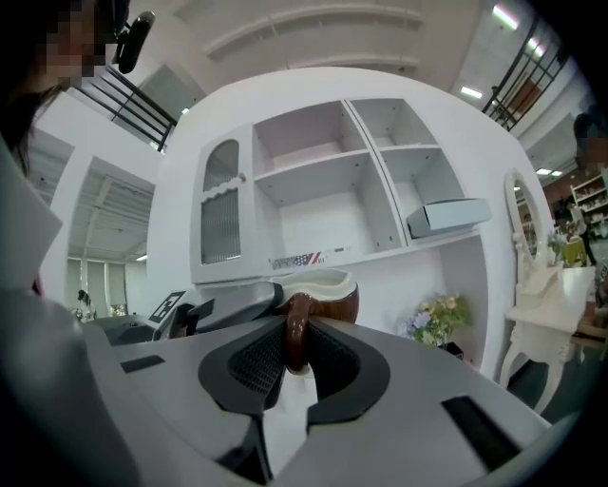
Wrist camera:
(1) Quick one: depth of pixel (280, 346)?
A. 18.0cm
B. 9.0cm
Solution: B
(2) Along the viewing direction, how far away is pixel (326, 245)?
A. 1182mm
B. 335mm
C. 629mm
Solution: C
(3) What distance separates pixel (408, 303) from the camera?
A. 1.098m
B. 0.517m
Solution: B
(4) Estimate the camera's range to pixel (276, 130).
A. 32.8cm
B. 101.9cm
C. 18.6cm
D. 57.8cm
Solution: D
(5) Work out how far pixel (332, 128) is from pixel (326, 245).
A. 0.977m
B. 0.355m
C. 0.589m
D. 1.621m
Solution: C
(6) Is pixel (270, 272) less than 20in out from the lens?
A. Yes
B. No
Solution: A
